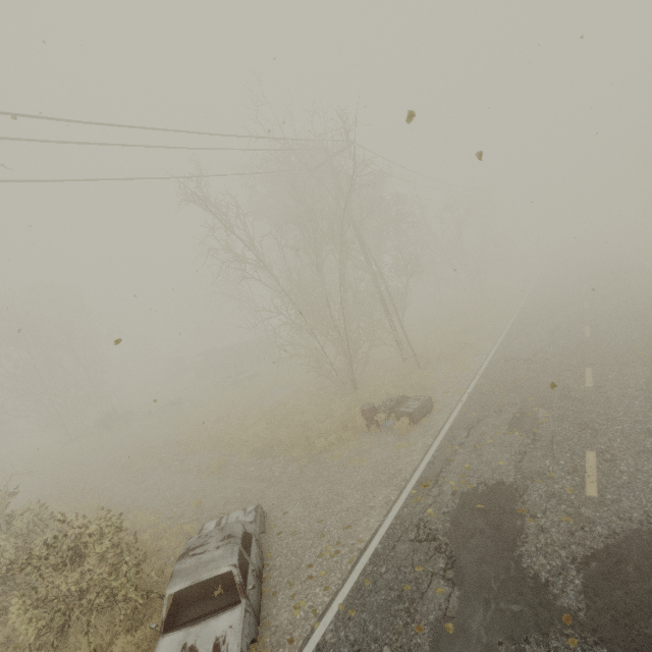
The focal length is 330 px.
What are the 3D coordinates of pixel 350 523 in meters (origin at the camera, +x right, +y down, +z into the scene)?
(0.60, 4.75, 7.86)

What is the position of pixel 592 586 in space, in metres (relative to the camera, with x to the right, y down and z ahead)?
(3.91, 3.82, 4.78)

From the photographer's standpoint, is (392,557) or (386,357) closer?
(392,557)

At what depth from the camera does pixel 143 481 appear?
14.3 m

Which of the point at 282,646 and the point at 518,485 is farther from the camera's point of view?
the point at 518,485

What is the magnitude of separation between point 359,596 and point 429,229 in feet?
92.7

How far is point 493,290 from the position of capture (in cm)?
2977

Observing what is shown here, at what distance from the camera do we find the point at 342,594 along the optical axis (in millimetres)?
5973

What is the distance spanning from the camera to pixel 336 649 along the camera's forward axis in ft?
16.7

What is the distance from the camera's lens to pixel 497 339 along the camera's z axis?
17312 mm

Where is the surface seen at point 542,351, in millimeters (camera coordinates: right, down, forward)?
(9074, 1089, 13664)

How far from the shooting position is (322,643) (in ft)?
17.2

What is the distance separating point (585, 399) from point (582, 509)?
4.49 m

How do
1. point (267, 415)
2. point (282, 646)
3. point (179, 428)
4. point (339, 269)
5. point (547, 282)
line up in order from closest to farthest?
point (282, 646) < point (339, 269) < point (267, 415) < point (179, 428) < point (547, 282)

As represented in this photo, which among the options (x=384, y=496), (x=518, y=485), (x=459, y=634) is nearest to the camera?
(x=459, y=634)

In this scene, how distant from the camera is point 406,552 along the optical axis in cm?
636

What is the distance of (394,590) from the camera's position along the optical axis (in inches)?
224

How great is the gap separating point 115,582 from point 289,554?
3507 millimetres

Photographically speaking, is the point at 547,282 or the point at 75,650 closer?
the point at 75,650
